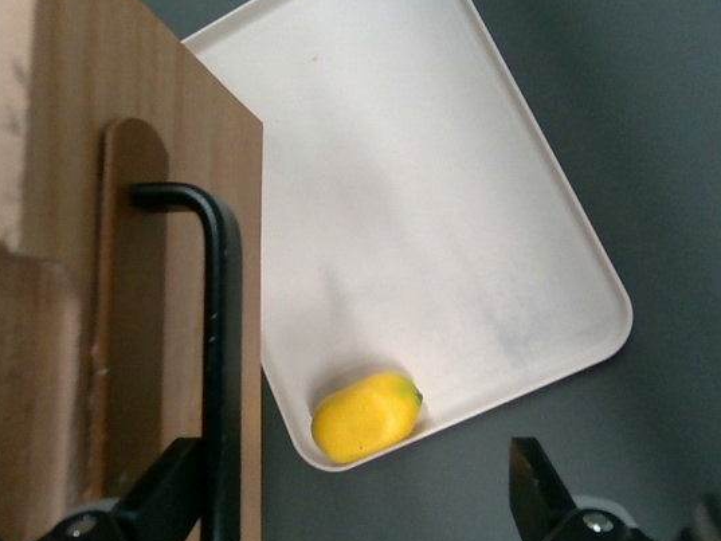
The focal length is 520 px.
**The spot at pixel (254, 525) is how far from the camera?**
Somewhere near 0.216 m.

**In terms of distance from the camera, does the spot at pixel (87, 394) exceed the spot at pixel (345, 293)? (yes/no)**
No.

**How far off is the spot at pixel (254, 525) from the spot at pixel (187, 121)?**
Close to 0.163 m.

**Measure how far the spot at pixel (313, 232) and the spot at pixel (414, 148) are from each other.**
It's about 0.104 m.

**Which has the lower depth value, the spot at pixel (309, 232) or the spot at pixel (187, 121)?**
That would be the spot at pixel (187, 121).

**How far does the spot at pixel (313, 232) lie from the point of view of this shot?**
The camera is 0.418 m from the spot at pixel (313, 232).

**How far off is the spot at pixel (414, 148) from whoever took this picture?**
Roughly 0.402 m.

